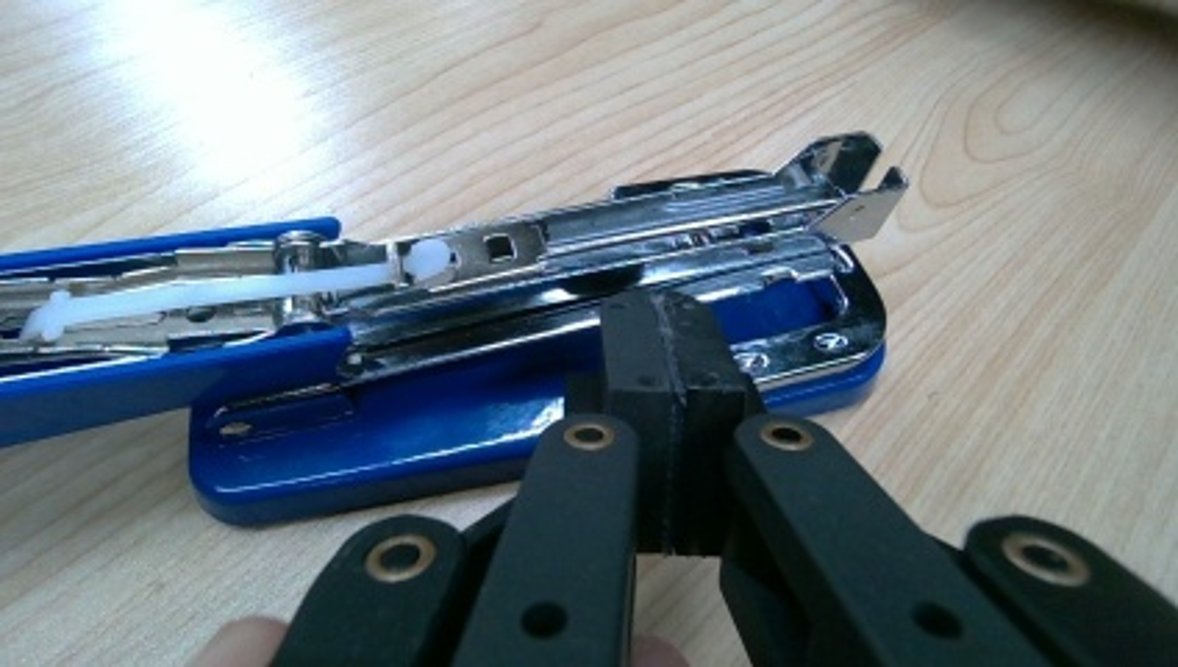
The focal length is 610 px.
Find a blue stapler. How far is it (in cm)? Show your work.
Location: (365, 362)
Edge pixels: (441, 235), (477, 482)
Size in pixels = sqrt((477 - 441)^2 + (482 - 235)^2) = 250 px
Physical size: about 4.3 cm
Depth = focal length * physical size / size in pixels = 610 * 4.3 / 250 = 10.5 cm
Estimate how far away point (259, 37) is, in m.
0.180
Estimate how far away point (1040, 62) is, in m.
0.212
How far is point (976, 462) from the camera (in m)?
0.124
